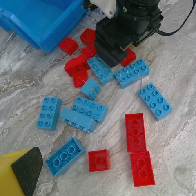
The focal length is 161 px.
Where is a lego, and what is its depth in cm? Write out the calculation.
Location: (90, 108)
Edge pixels: (74, 101), (105, 115)
Apparent span = sqrt((105 - 74)^2 + (115 - 101)^2) = 34 px
True span: about 6.7 cm
Depth = focal length * true span / apparent span = 161 * 6.7 / 34 = 31.7 cm
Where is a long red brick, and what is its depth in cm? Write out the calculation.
Location: (136, 131)
Edge pixels: (134, 113), (136, 152)
Apparent span = sqrt((136 - 134)^2 + (152 - 113)^2) = 39 px
True span: about 6.4 cm
Depth = focal length * true span / apparent span = 161 * 6.4 / 39 = 26.4 cm
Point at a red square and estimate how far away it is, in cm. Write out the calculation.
Location: (99, 160)
Edge pixels: (88, 162), (109, 159)
Apparent span = sqrt((109 - 88)^2 + (162 - 159)^2) = 21 px
True span: about 3.4 cm
Depth = focal length * true span / apparent span = 161 * 3.4 / 21 = 26.1 cm
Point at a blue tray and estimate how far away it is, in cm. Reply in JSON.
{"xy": [44, 24], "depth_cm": 43.6}
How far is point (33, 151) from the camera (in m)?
0.088
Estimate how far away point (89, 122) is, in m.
0.277
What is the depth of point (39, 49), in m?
0.408
